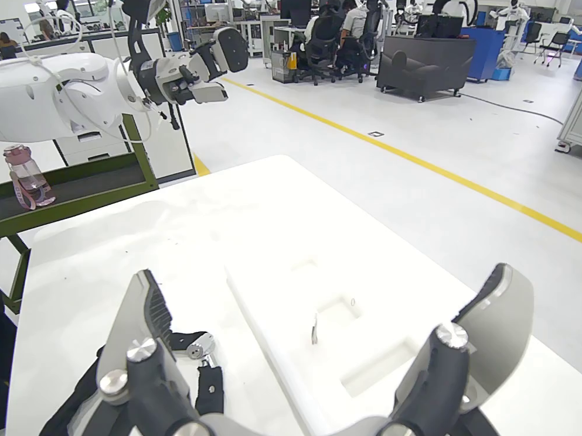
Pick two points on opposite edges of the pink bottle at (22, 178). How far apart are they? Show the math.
Physical span ≈ 8.4 cm
Endpoints: (13, 184), (40, 170)
Span in pixels = √((40 − 13)² + (184 − 170)²) = 30 px
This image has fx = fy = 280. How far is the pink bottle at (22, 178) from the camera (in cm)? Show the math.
Distance = focal length × physical span ÷ span in pixels = 280 × 8.4 ÷ 30 = 78.4 cm
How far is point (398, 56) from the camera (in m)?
3.170
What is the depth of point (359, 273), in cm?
40.0
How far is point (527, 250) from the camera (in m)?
1.405
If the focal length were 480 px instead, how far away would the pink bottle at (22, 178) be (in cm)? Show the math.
Distance = focal length × physical span ÷ span in pixels = 480 × 8.4 ÷ 30 = 134.4 cm
